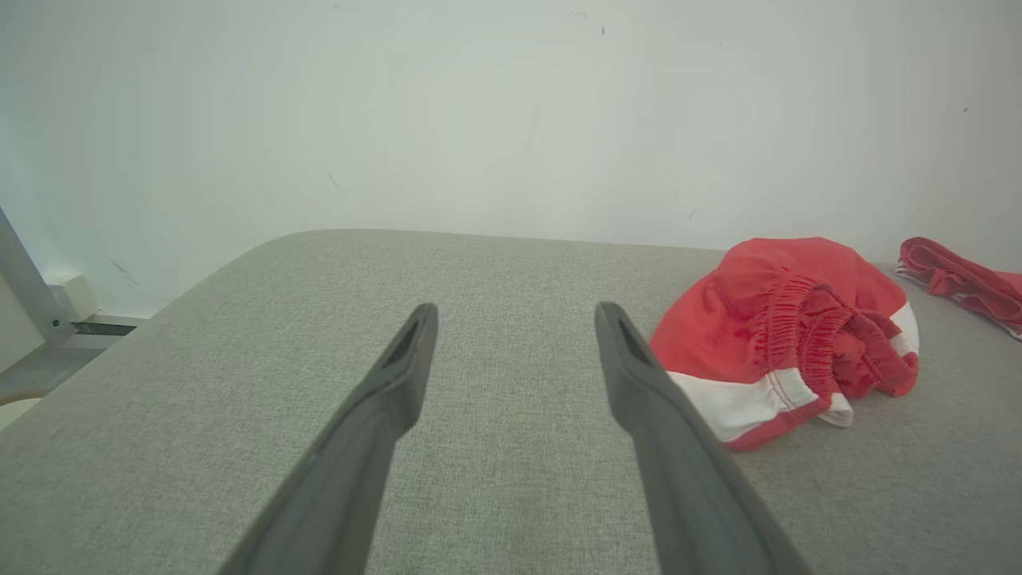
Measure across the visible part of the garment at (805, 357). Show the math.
Actual span: about 13.4 cm
Edges: (725, 255), (852, 418)
Span in pixels = sqrt((852 - 725)^2 + (418 - 255)^2) = 207 px
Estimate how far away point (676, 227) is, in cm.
64.6
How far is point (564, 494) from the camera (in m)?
0.197
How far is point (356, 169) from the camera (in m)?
0.611
